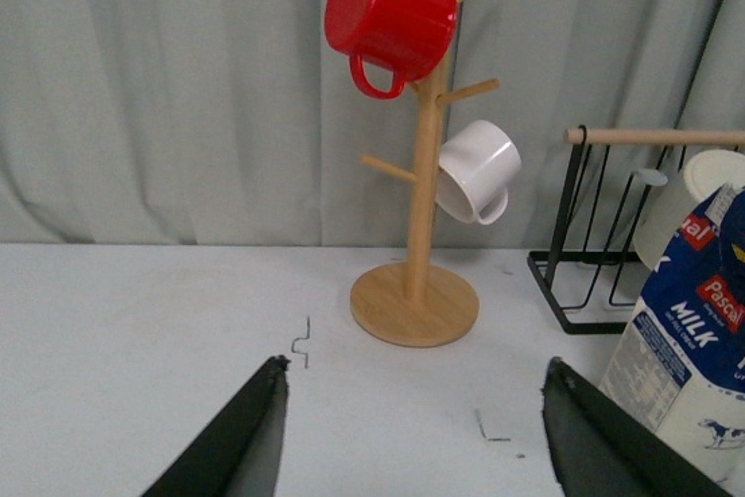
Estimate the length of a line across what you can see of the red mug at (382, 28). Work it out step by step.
Actual size ≈ 9.0 cm
Edge pixels: (326, 9), (446, 51)
Apparent size = √((446 - 326)² + (51 - 9)²) = 127 px
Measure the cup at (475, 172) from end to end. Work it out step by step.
Actual size ≈ 9.2 cm
Edge pixels: (458, 220), (493, 124)
Apparent size = √((493 - 458)² + (220 - 124)²) = 102 px
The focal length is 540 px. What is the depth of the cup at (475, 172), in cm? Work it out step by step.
Distance = focal length × actual size / apparent size = 540 × 9.2 / 102 = 48.7 cm
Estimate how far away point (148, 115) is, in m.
0.518
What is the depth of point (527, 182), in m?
0.564
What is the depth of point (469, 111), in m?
0.506
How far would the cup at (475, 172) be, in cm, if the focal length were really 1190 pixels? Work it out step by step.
Distance = focal length × actual size / apparent size = 1190 × 9.2 / 102 = 107.3 cm
